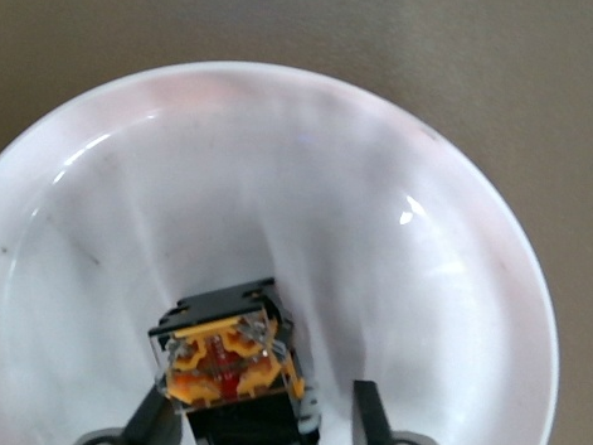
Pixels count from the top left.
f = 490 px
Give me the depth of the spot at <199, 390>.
13.1 centimetres
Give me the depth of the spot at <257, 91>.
13.0 centimetres
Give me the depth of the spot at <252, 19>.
13.9 centimetres
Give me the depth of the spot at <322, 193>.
14.4 centimetres
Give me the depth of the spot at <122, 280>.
15.3 centimetres
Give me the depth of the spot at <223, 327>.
12.9 centimetres
